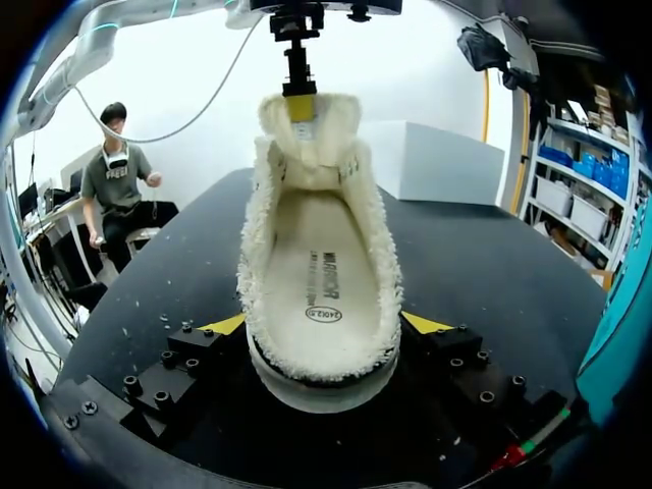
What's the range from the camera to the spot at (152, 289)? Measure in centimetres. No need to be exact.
Around 14 cm
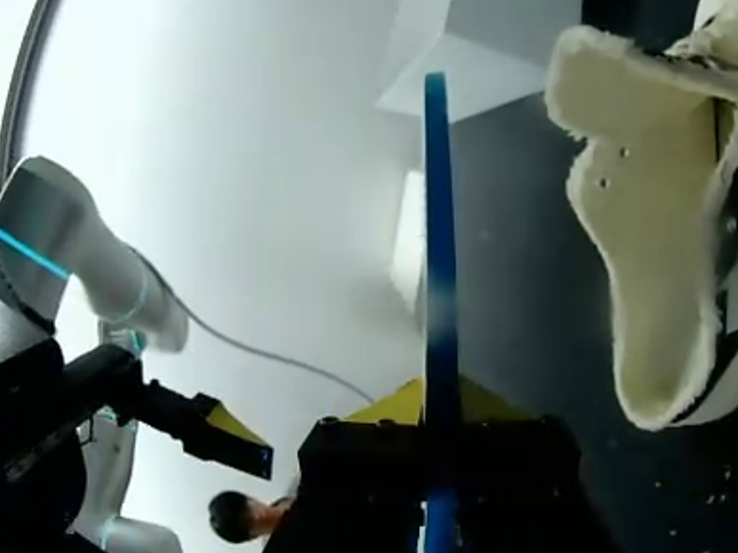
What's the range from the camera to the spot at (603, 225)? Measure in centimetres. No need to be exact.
Around 17 cm
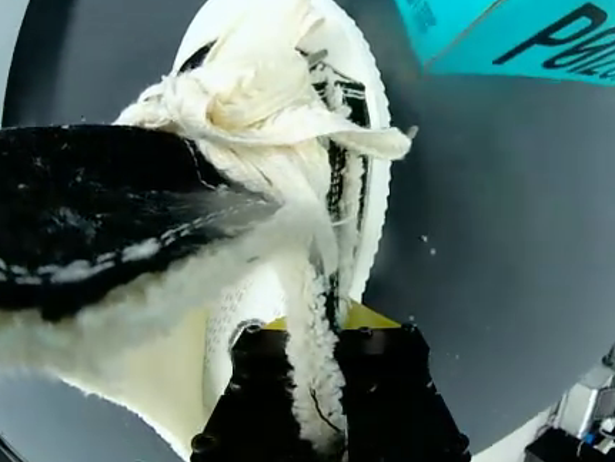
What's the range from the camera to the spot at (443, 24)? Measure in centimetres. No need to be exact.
Around 15 cm
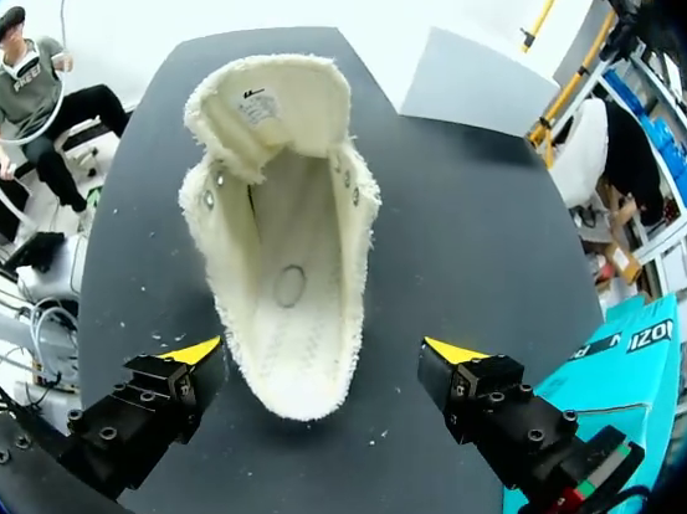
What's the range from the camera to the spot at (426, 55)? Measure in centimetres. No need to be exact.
Around 23 cm
